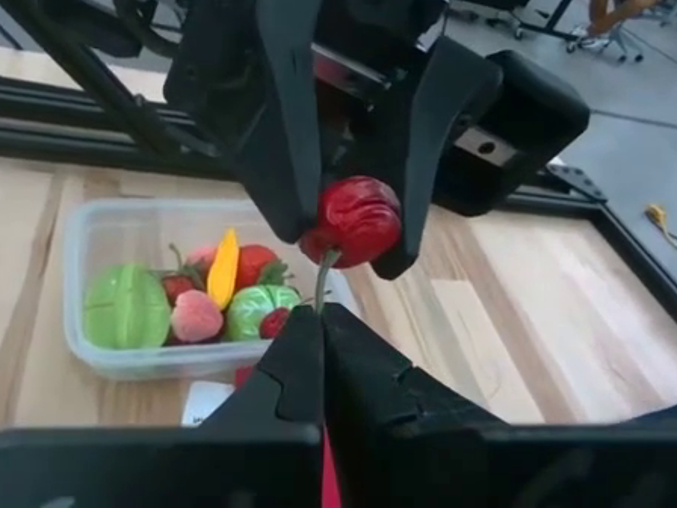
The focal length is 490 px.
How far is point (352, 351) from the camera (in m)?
0.080
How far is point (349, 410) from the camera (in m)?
0.076
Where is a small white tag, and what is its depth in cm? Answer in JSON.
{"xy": [210, 393], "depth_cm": 29.9}
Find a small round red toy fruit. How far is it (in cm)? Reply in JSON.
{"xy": [357, 229], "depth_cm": 11.4}
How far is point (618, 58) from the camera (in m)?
4.497
